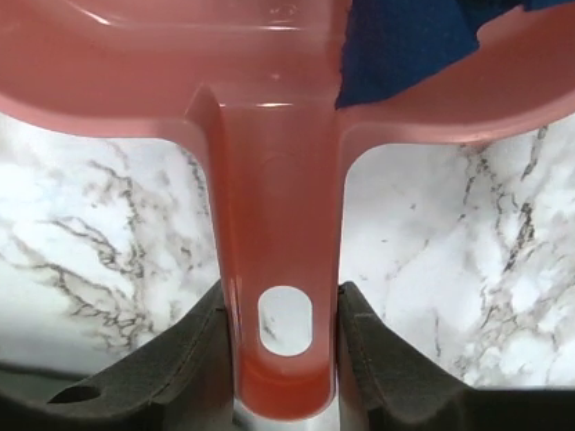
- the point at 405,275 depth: 184 millimeters.
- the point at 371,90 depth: 99 millimeters.
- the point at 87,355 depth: 237 millimeters.
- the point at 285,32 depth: 116 millimeters.
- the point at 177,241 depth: 182 millimeters.
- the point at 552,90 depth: 92 millimeters.
